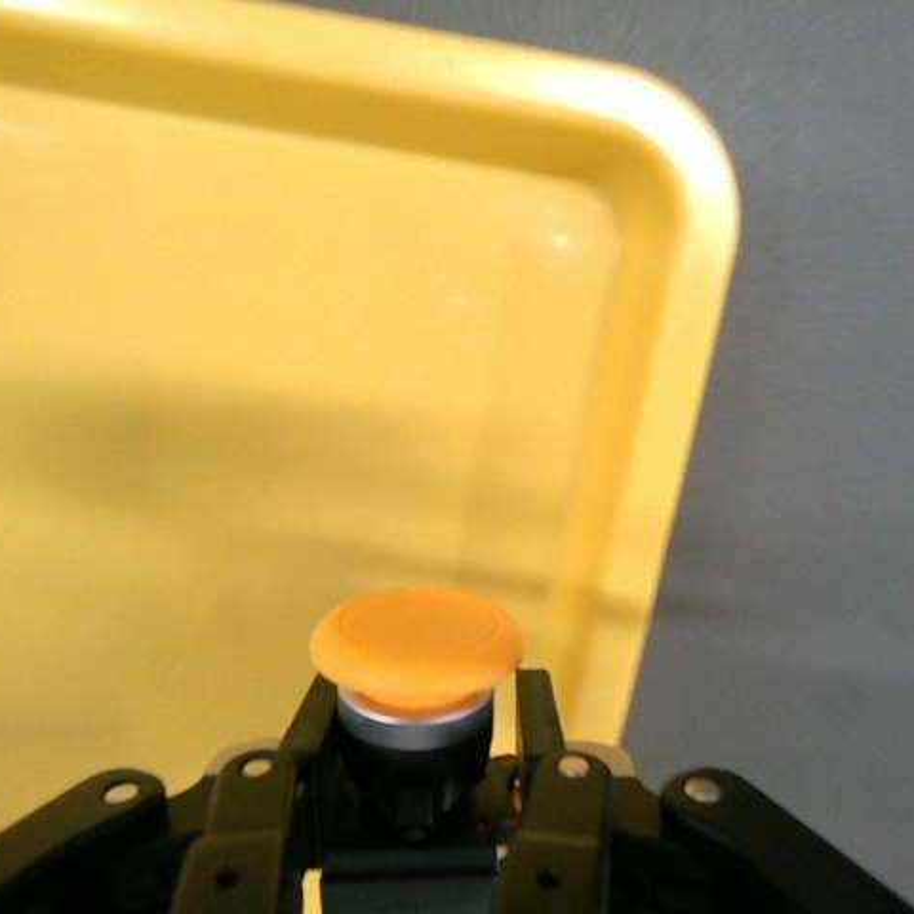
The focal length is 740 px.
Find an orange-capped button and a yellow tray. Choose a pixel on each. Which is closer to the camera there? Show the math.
Orange-capped button: pixel (416, 652), depth ~ 13.1 cm
Yellow tray: pixel (263, 315), depth ~ 21.4 cm
Depths: 13.1 < 21.4
Closer to the camera: orange-capped button
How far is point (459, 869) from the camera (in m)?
0.122
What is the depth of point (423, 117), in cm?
19.0
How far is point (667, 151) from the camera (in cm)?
18.0
